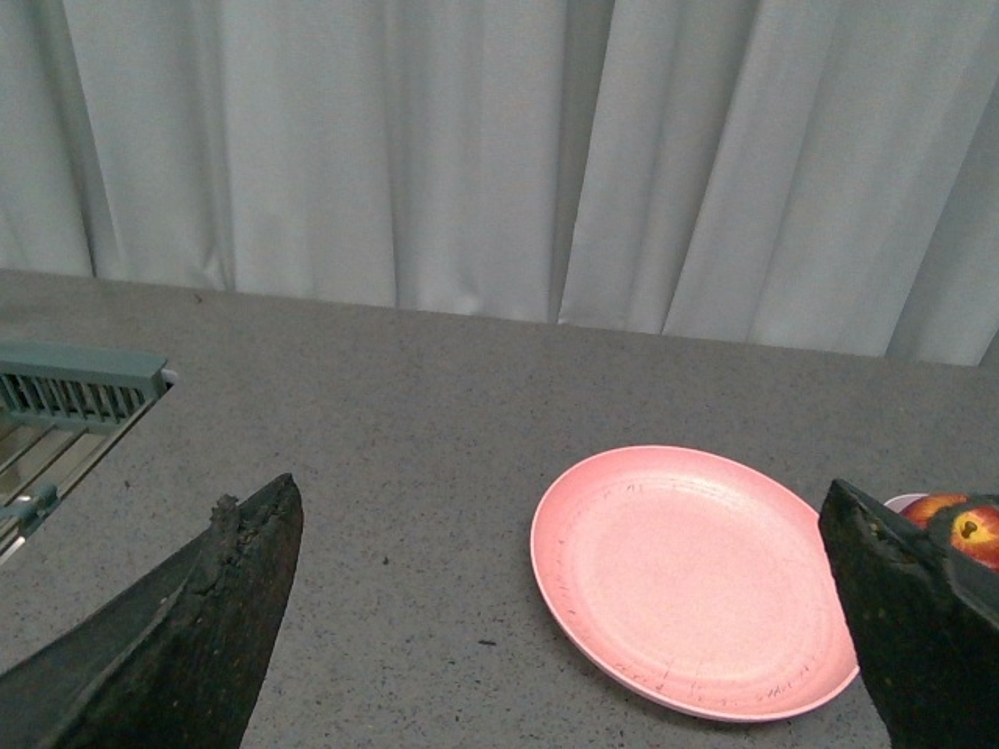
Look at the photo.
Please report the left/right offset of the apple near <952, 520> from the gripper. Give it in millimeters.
292 millimeters right or so.
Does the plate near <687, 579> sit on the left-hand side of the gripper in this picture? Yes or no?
No.
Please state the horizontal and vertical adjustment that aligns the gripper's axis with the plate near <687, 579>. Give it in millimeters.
Move 122 millimeters right and 269 millimeters down.
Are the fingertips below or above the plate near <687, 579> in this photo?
In the photo, the fingertips are above the plate near <687, 579>.
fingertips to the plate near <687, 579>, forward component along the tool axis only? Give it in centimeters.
It's 22.9 centimeters.
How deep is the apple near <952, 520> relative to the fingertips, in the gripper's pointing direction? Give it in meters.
0.230 meters more.
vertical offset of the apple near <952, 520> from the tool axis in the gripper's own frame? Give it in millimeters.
The gripper should go 217 millimeters down.
